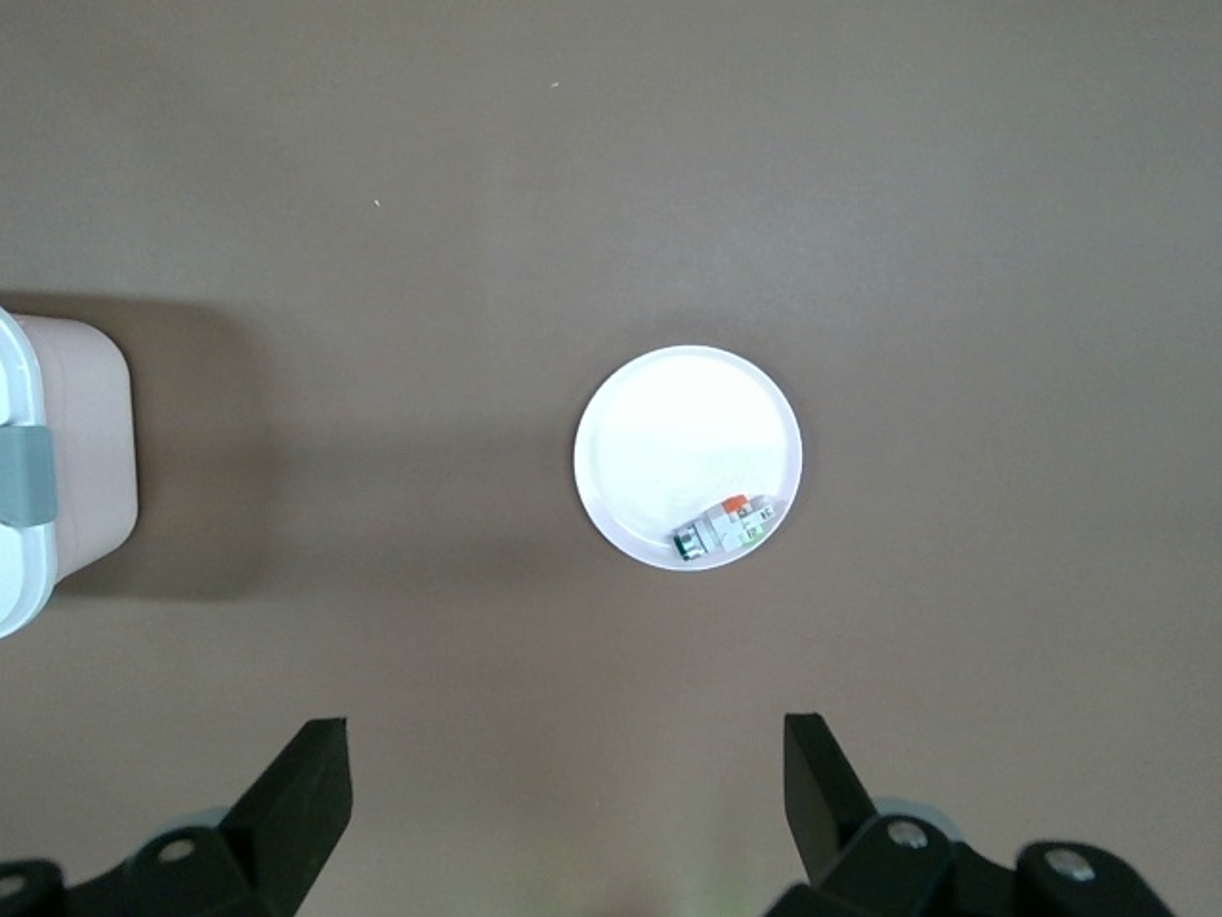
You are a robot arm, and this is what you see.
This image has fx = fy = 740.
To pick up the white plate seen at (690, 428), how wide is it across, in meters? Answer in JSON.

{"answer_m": 0.182}

